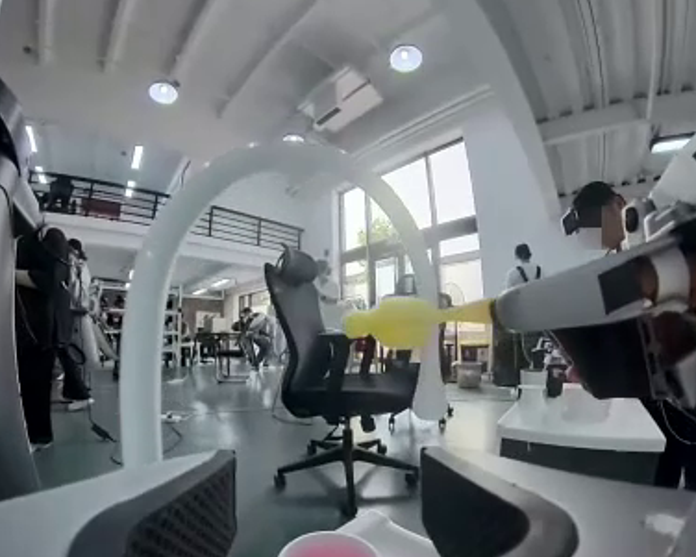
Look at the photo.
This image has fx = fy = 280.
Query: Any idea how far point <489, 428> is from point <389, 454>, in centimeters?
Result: Approx. 92 cm
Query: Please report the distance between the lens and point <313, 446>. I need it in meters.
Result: Approx. 1.38 m
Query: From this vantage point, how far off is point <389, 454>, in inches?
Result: Approx. 58 in
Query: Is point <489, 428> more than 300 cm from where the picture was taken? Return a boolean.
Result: False
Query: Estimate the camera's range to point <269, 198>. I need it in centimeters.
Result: Approx. 636 cm
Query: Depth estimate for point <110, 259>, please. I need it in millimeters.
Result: Approx. 4213 mm
